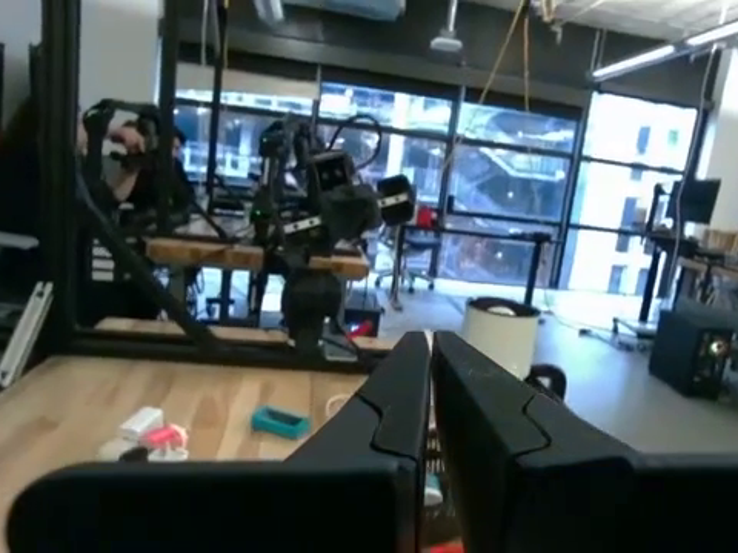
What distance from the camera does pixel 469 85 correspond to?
4.34 metres

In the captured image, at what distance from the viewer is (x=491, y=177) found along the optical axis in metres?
4.60

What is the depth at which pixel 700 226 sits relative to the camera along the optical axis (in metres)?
3.65

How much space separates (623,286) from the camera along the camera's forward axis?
4911 mm

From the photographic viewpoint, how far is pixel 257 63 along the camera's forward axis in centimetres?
413.0

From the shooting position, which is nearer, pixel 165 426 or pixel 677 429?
pixel 165 426

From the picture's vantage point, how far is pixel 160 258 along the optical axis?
1727mm

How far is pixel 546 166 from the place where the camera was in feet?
15.21

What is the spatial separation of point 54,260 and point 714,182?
4.15 m

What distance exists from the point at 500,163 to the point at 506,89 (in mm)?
652

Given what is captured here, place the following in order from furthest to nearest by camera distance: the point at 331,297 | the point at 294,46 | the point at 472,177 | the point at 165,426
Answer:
the point at 472,177 > the point at 294,46 > the point at 331,297 > the point at 165,426

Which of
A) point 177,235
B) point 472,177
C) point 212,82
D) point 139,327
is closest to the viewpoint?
point 139,327

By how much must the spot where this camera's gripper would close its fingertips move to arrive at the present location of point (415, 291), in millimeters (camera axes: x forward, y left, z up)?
(4498, -422, -115)

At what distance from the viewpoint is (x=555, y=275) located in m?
4.83

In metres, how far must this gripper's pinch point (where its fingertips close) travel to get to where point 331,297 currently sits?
0.68

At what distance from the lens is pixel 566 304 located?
4601 millimetres

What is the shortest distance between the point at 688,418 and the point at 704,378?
47.0 cm

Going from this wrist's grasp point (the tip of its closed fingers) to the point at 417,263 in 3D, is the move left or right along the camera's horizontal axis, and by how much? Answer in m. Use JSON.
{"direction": "right", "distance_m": 0.441}

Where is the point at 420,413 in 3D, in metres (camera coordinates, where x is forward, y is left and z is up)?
(0.070, -0.007, -0.019)

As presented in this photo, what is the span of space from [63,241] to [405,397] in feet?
2.53

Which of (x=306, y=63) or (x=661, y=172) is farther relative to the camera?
(x=661, y=172)

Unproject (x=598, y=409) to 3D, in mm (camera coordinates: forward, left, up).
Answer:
(2709, -1274, -735)

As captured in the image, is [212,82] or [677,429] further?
[212,82]

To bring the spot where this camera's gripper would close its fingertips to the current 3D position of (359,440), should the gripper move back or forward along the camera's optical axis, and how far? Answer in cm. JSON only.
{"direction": "back", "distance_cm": 4.6}

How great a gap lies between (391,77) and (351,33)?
1.589 feet

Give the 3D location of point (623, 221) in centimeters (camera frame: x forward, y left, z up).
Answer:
(480.8, -251.5, 54.0)

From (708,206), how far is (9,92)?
486.5 centimetres
